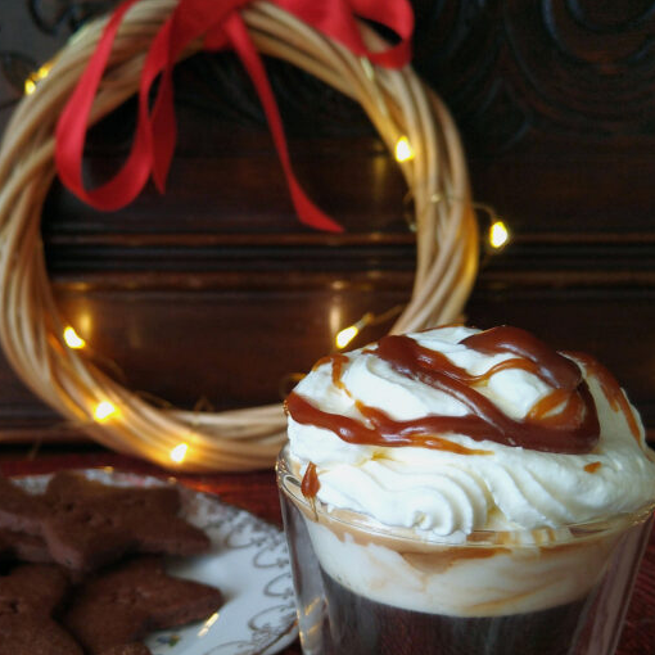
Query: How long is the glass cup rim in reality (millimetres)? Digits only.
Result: 76
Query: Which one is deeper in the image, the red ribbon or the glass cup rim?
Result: red ribbon
